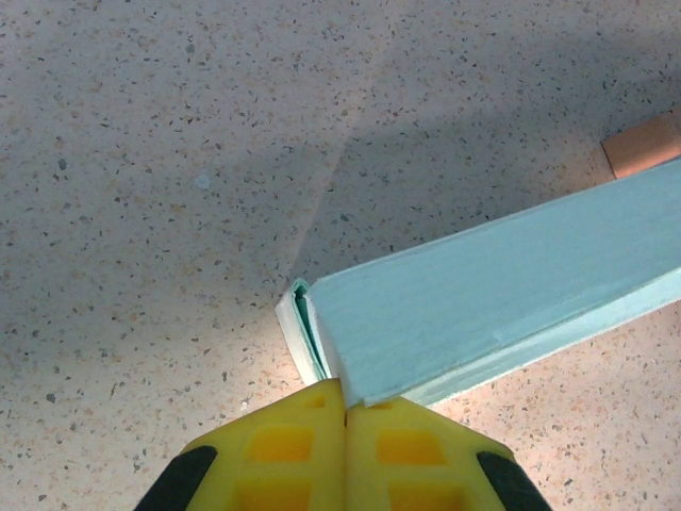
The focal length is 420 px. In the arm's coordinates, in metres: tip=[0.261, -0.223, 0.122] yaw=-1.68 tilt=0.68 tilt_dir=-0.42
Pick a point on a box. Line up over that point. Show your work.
Box: at (500, 309)
Spot straight below the gripper: (293, 365)
Gap right in the image ≈ 0.035 m
Gap up in the image ≈ 0.022 m
Image right, in the arm's axes = (cos(yaw), sin(yaw)) = (cos(-1.68), sin(-1.68)) = (-0.109, -0.994)
Image up, in the arm's axes = (-sin(yaw), cos(yaw)) = (0.994, -0.109)
Move = gap right * image right + gap up * image up = 0.035 * (-0.109, -0.994) + 0.022 * (0.994, -0.109) = (0.018, -0.037) m
Target = tip + move = (0.261, -0.223) + (0.018, -0.037) = (0.279, -0.260) m
Length of the move = sqrt(0.018^2 + (-0.037)^2) = 0.041 m
Lined up already (within 0.02 m)? 0.041 >= 0.02, so no
